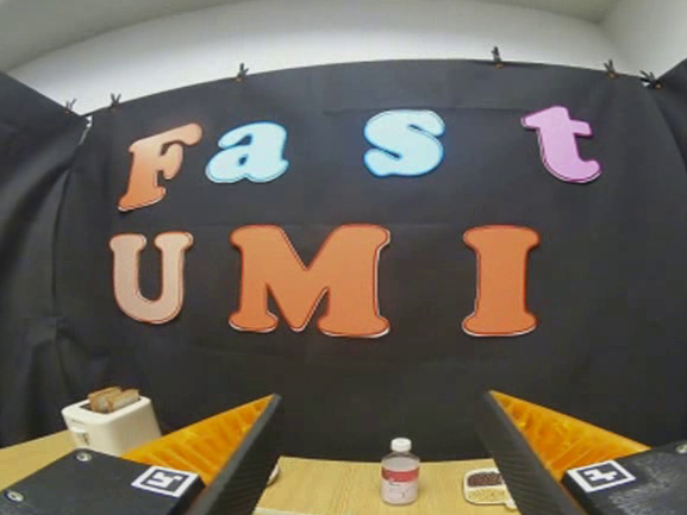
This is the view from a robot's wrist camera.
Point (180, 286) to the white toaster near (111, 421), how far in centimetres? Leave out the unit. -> 46.2
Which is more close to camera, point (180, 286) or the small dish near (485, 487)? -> small dish near (485, 487)
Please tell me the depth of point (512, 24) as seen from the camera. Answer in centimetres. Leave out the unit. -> 184.3
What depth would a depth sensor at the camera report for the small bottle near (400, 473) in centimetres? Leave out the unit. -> 56.7
